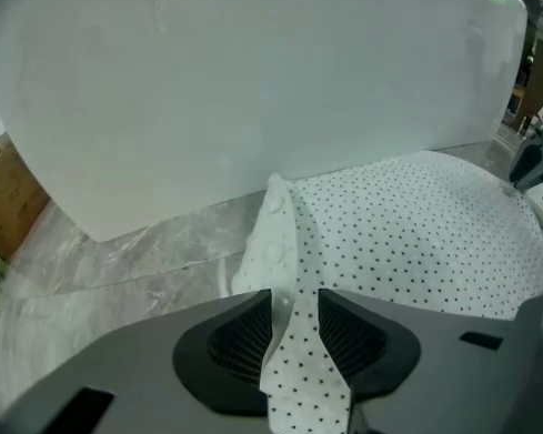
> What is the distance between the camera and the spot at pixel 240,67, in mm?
Around 149 mm.
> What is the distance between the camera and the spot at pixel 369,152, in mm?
Around 267 mm.
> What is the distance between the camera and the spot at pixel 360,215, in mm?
Around 193 mm.
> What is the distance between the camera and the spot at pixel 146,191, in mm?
Around 234 mm.
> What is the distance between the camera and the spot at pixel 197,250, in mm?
Around 238 mm.
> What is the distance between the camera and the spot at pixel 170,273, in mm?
Around 225 mm.
